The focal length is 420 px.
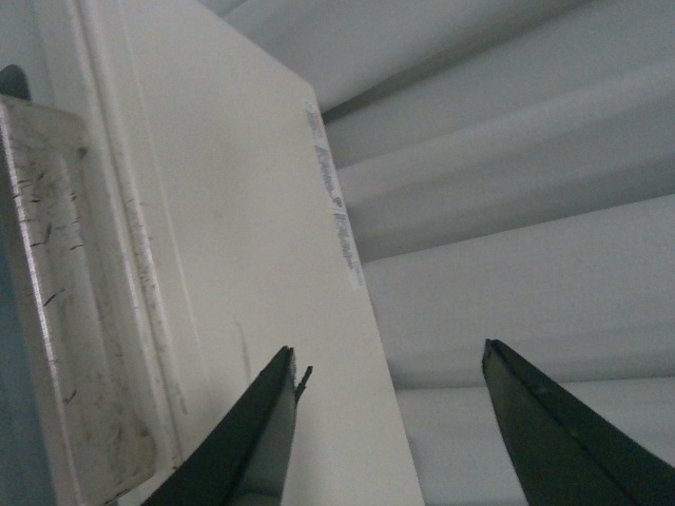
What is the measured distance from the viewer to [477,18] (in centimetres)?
28.6

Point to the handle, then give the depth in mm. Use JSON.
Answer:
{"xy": [53, 317], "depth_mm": 127}

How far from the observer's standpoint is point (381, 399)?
0.30 meters

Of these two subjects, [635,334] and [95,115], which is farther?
[635,334]

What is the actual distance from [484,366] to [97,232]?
0.13 metres

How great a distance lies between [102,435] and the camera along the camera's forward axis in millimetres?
129

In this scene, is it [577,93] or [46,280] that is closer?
[46,280]

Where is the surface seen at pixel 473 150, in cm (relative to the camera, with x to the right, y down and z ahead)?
(9.0, -7.3, 28.2)

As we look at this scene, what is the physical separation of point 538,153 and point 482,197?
0.04 m

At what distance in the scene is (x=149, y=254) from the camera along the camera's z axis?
14.6cm

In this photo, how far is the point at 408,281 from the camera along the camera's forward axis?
12.35 inches

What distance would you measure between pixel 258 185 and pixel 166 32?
0.267 feet

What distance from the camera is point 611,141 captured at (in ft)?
0.86

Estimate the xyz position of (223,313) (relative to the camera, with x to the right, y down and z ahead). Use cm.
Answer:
(-4.7, 2.3, 17.2)

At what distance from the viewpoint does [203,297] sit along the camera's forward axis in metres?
0.16

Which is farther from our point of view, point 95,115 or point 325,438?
point 325,438

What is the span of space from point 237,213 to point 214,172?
0.02 meters

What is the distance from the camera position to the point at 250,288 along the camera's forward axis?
19.3 centimetres
